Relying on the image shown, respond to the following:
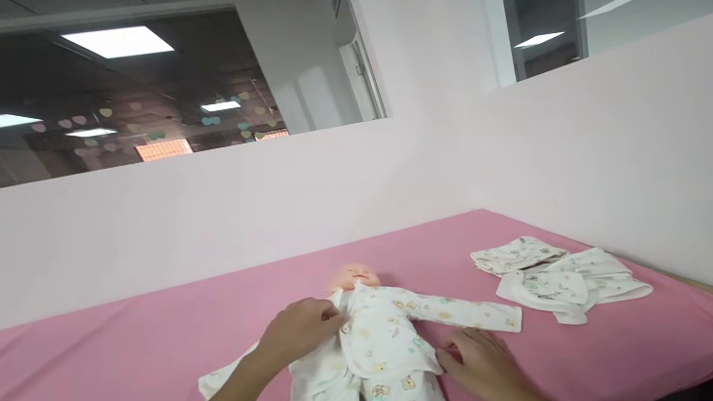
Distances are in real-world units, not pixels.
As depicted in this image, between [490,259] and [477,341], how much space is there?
276mm

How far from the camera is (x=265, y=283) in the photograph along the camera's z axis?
877 mm

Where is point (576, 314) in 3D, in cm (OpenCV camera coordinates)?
(34.1, 23.4, 44.9)

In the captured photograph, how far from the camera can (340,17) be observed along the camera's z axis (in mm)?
1806

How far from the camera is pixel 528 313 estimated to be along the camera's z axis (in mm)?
474

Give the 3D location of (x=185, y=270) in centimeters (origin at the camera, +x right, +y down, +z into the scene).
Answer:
(-58.2, 32.1, 112.2)

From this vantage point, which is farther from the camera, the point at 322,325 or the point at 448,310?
the point at 448,310

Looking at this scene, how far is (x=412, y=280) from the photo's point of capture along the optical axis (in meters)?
0.681

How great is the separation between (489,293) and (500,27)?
2.786ft

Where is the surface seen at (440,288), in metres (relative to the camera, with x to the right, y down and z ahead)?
(0.174, 0.242, 0.622)

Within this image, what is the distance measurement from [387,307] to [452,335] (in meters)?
0.105

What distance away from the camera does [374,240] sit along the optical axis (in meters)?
0.995

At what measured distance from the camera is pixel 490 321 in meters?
0.466

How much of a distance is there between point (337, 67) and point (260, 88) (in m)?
2.958

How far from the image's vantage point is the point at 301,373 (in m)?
0.388

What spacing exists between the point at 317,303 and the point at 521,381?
0.262 meters

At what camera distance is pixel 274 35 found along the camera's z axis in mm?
2116

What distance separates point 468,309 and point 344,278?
225 mm

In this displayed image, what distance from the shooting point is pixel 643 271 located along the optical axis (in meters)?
0.512
